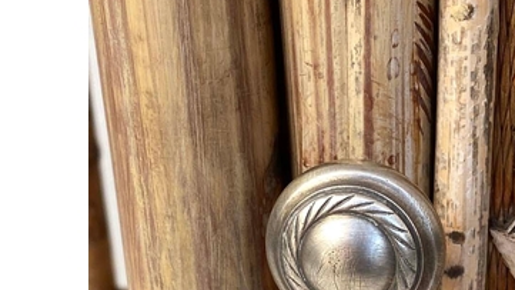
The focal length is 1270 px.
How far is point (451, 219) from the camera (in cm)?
24.0
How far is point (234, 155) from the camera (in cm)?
24.0
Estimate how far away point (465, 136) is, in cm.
23.6
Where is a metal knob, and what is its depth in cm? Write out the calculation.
Location: (355, 246)
Edges: (276, 205), (434, 289)
Apparent size = √((434 − 276)² + (289 − 205)²) = 179 px
True size ≈ 3.2 cm
Depth = focal length × true size / apparent size = 1270 × 3.2 / 179 = 22.7 cm
